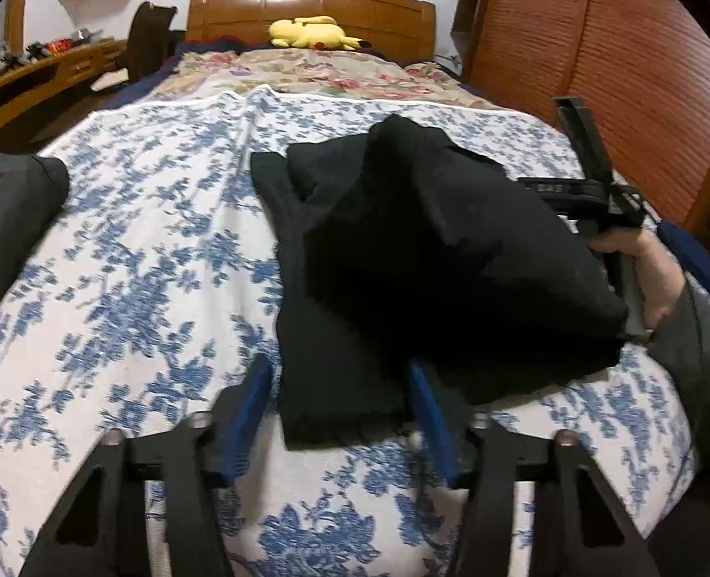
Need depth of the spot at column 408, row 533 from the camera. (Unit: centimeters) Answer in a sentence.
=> In camera coordinates, the spot at column 408, row 533 has a depth of 9.2 centimeters.
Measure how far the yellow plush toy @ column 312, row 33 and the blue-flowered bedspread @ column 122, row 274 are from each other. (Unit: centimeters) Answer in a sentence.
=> The distance separating the yellow plush toy @ column 312, row 33 and the blue-flowered bedspread @ column 122, row 274 is roughly 152.1 centimeters.
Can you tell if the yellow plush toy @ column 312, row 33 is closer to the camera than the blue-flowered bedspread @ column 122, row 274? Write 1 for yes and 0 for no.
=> 0
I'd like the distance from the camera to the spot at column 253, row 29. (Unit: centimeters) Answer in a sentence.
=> The depth of the spot at column 253, row 29 is 110.2 centimeters.
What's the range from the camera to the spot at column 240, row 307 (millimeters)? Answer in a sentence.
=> Looking through the camera, the spot at column 240, row 307 is about 170 millimeters away.
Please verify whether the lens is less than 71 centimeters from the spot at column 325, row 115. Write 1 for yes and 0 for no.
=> 1
